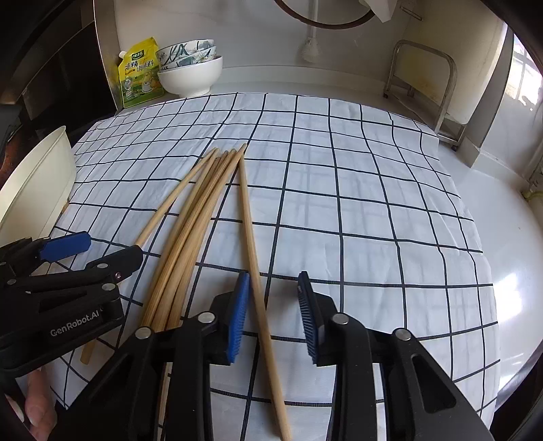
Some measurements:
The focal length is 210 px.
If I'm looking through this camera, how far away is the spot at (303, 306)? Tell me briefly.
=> Close to 9.8 cm.
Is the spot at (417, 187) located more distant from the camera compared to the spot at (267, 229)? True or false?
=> True.
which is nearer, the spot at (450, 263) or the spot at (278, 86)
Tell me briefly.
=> The spot at (450, 263) is the nearer one.
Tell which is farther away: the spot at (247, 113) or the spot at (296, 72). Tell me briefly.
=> The spot at (296, 72) is more distant.
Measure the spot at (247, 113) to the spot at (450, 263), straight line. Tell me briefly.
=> Around 29.6 cm.
